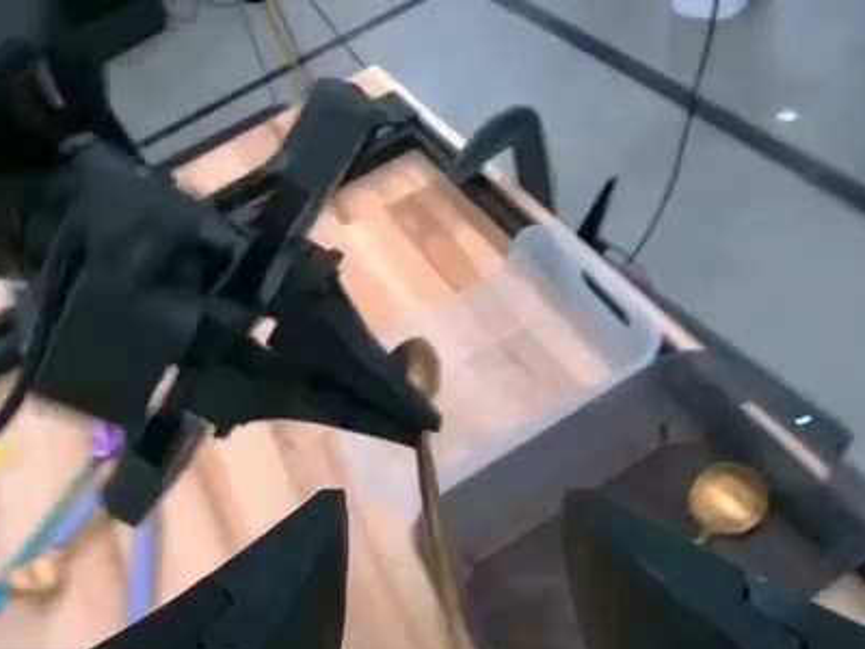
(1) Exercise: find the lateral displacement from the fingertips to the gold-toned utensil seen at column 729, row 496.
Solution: 0.182 meters right, more or less.
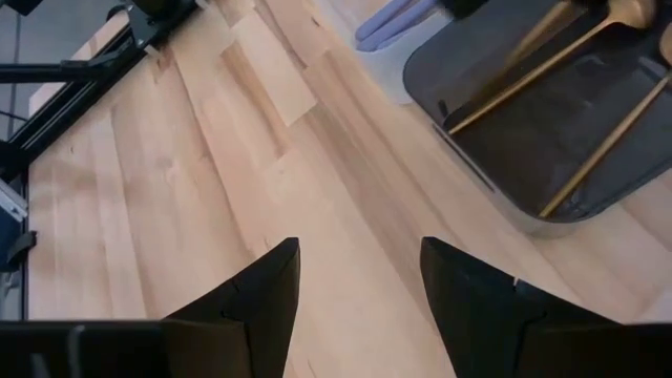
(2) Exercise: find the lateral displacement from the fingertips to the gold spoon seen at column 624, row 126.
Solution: 0.187 meters right, more or less.
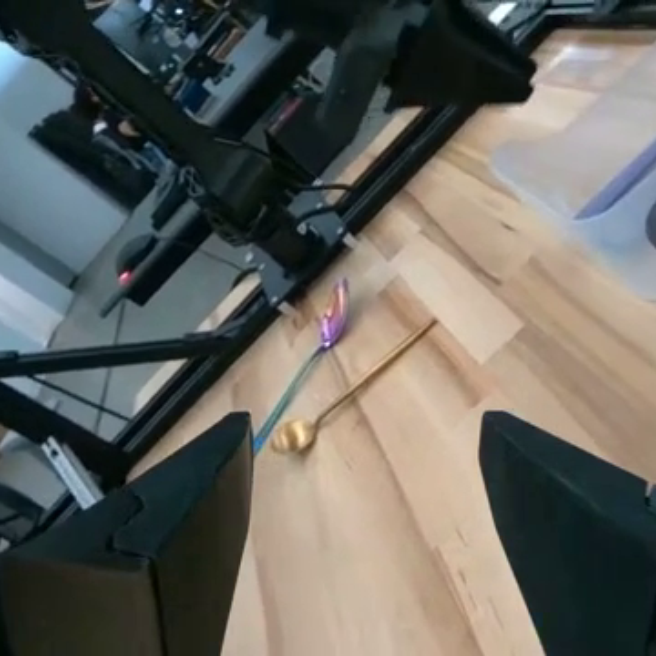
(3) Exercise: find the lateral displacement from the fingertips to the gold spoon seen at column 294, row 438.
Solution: 0.032 meters left, more or less.
